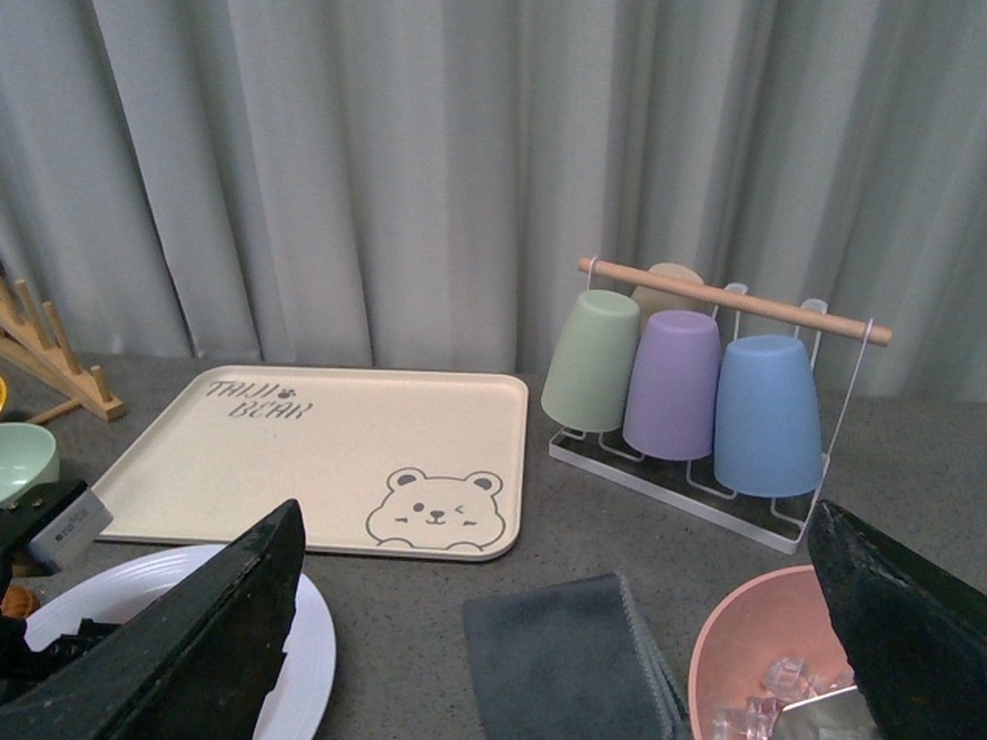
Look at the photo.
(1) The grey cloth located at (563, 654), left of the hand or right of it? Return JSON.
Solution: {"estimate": "right"}
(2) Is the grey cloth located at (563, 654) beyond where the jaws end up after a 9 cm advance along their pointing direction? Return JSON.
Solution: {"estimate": true}
